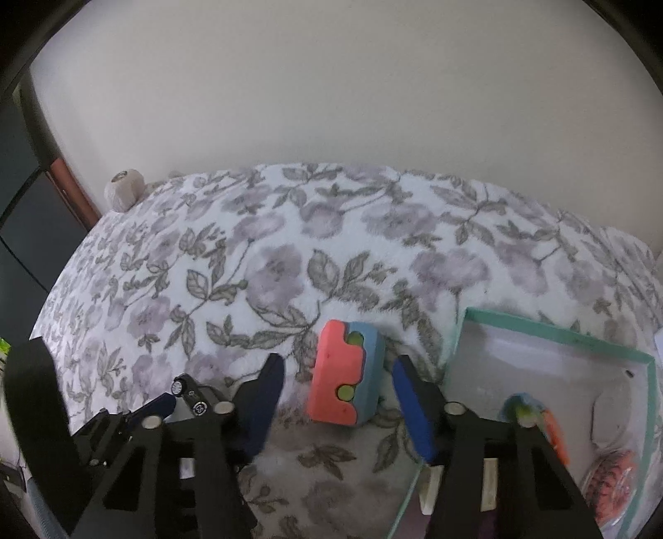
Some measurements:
How far does the camera sit from the teal tray at 551,332, in m?
Answer: approx. 0.132 m
how far apart the untouched red-blue block at 346,373 and the teal tray at 551,332
Answer in m.
Answer: approx. 0.151 m
In terms of distance to the camera, which is greater: the spot at pixel 515,151 or the spot at pixel 540,367?
Answer: the spot at pixel 515,151
How far would I have to move to get from the spot at pixel 359,75 to the spot at pixel 515,151 in a straight line, in m?
Answer: approx. 0.223 m
What's the range from the camera to the untouched red-blue block at 346,373, in m?
Answer: approx. 0.153 m
How much larger is the depth of the spot at pixel 187,157 than that of the spot at pixel 199,200, in m?
Answer: approx. 0.085 m
Tell me how far into the scene the spot at pixel 325,170 sits, measured from the camera. Answer in m.
Answer: approx. 0.325 m
For this image, determine the depth of the spot at pixel 271,176. Answer in m.
Answer: approx. 0.345 m
